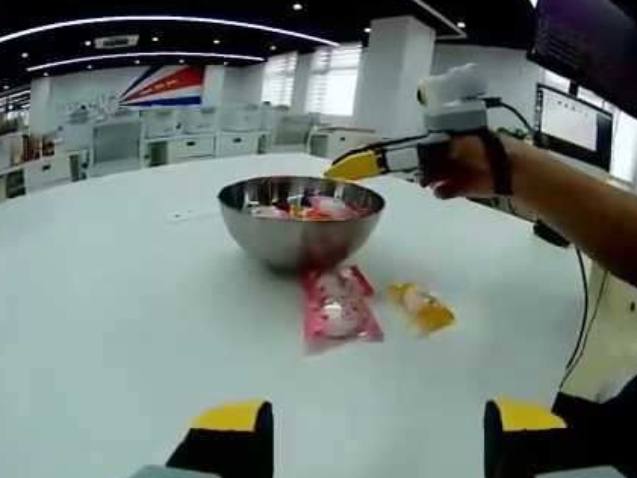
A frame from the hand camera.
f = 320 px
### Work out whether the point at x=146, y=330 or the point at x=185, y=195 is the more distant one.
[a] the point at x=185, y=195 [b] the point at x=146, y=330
[a] the point at x=185, y=195

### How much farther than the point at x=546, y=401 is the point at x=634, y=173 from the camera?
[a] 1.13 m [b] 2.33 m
[b] 2.33 m

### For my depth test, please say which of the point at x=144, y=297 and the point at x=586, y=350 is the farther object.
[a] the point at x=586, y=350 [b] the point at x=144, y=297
[a] the point at x=586, y=350

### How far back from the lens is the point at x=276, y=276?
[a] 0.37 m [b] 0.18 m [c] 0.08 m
[a] 0.37 m

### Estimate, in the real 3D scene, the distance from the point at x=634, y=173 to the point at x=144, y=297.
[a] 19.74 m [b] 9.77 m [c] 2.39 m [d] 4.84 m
[d] 4.84 m

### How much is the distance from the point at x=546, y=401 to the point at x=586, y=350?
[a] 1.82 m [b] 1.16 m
[a] 1.82 m

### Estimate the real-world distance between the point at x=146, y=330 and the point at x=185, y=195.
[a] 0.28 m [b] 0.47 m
[b] 0.47 m

